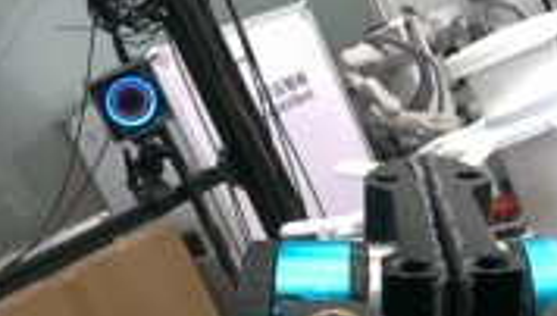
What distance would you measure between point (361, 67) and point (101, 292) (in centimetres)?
145.5

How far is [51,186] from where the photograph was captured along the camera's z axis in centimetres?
283.2

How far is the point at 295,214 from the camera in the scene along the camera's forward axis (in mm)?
1533

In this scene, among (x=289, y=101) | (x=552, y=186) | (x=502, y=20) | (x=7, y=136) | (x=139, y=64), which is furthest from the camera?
(x=502, y=20)

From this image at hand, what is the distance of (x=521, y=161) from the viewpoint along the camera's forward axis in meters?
0.125

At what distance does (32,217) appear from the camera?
2.768 meters

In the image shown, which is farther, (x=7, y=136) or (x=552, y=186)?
(x=7, y=136)

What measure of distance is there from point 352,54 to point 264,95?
136.2 centimetres

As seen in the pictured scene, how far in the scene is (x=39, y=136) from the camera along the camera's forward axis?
2.853m

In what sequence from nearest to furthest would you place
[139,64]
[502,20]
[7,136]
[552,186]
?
[552,186], [139,64], [7,136], [502,20]

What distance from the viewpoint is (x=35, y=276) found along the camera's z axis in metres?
1.273

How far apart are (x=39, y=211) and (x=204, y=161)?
139.9cm

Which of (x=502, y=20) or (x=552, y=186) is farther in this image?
(x=502, y=20)

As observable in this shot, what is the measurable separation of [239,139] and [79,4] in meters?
1.810

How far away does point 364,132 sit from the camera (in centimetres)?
264.5

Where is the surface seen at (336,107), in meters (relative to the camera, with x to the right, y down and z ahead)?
(0.222, -0.185, 2.542)

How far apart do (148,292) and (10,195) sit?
37.35 inches

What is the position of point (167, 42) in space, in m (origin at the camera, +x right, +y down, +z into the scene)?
(-0.253, -0.269, 1.641)

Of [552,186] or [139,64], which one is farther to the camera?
[139,64]

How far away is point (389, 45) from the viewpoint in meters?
2.969

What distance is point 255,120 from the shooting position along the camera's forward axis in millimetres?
1533

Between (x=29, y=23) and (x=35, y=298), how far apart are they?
55.26 inches

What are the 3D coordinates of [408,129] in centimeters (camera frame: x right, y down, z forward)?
(55.6, -11.9, 285.6)
